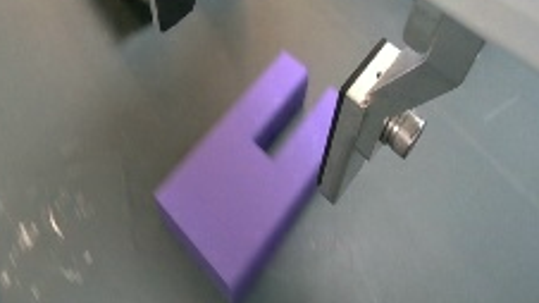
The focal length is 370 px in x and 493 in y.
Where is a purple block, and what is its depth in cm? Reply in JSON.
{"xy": [230, 201], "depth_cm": 17.6}
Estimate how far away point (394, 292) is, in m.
0.17
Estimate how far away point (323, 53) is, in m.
0.24
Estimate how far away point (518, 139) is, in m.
0.21
